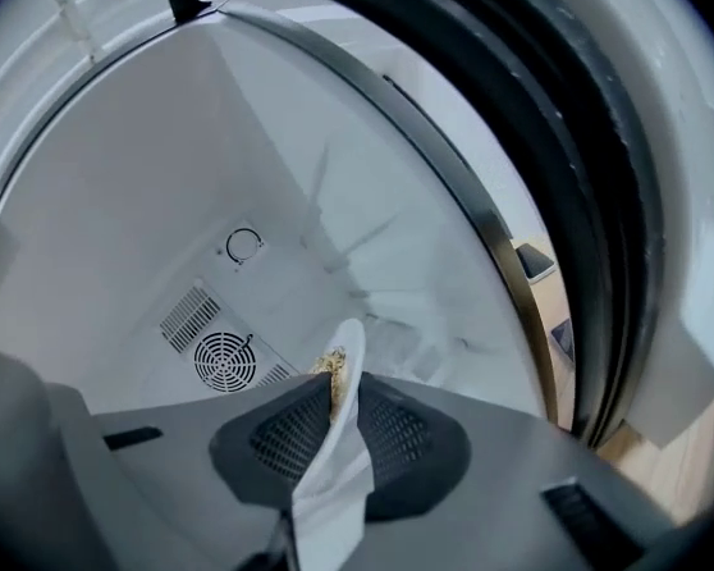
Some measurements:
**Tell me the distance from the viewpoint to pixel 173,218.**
0.133 m.

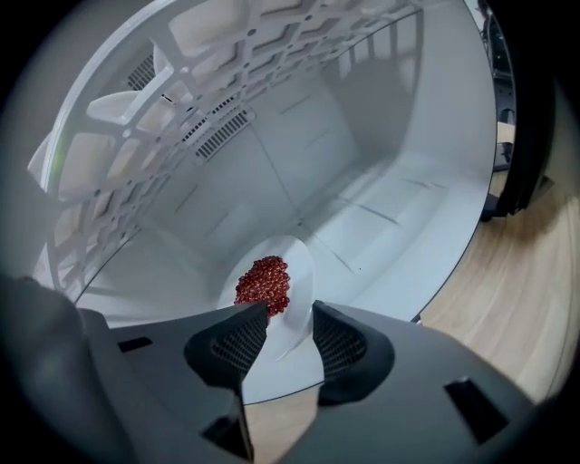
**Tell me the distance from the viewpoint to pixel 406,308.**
0.074 m.

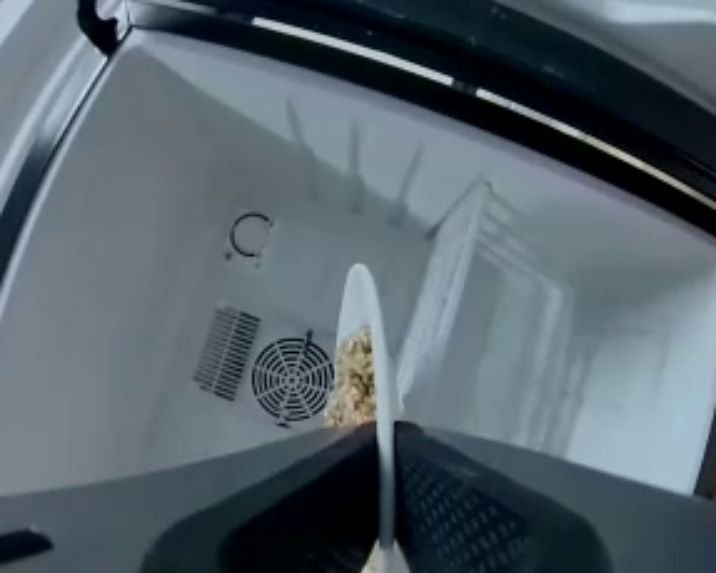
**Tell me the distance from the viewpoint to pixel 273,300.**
0.379 m.

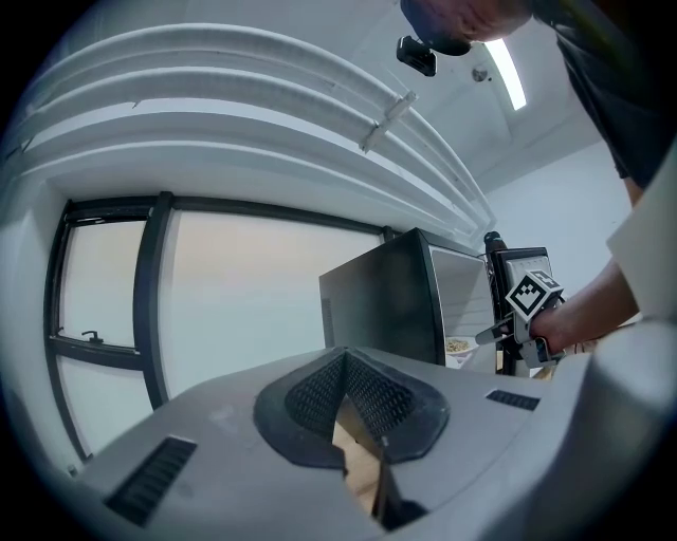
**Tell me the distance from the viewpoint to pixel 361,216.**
1.197 m.

